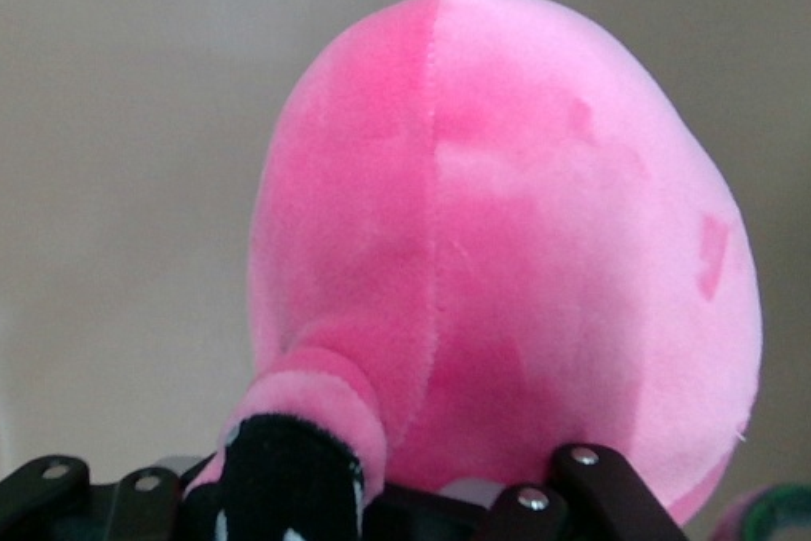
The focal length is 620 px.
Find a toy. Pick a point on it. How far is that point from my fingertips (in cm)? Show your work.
Where the fingertips would meet: pixel (295, 425), depth ≈ 16.4 cm
Toy: pixel (503, 268), depth ≈ 12.6 cm
Forward = object depth − fingertip depth = 12.6 − 16.4 = -3.8 cm
Right of the fingertips ≈ 4.5 cm
Down from the fingertips ≈ -4.6 cm
Straight-line distance = √(forward² + right² + down²) = √((-3.8)² + 4.5² + (-4.6)²) = 7.5 cm
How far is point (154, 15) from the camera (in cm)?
53.0
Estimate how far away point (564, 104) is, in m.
0.132
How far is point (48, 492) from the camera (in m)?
0.102
